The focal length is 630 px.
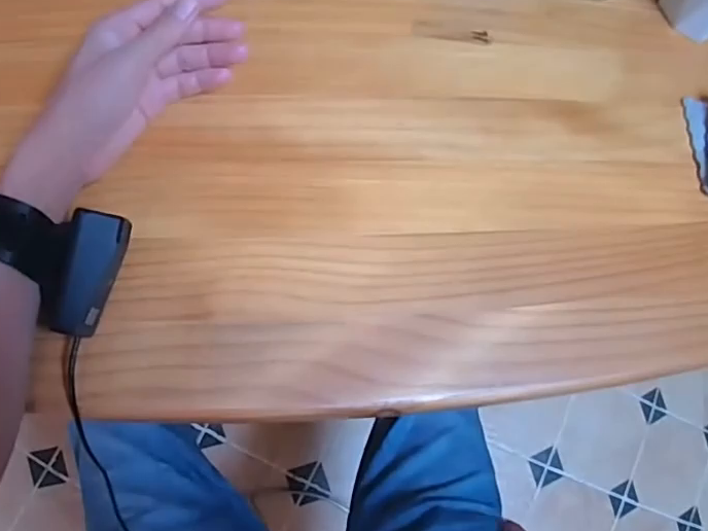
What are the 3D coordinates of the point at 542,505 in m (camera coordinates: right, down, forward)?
(0.363, 0.451, 1.089)

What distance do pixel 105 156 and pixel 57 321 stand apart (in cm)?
10.3

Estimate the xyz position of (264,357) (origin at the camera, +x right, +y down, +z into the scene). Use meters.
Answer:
(-0.050, 0.053, 0.355)

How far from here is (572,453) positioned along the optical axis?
3.699ft

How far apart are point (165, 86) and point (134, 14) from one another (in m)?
0.054

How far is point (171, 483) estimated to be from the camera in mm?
574

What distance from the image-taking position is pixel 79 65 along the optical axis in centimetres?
31.9

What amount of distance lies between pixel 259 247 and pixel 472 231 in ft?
0.448

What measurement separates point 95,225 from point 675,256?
1.309 feet

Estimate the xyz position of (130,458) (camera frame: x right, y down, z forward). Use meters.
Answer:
(-0.212, 0.195, 0.574)

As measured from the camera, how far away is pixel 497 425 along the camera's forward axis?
44.41 inches

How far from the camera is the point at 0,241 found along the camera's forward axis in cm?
29.7

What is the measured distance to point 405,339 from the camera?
1.232ft

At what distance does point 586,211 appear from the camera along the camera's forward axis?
0.426 m

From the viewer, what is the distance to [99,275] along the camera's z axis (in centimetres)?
32.0

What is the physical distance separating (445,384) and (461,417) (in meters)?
0.312

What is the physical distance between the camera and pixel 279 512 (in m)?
0.991
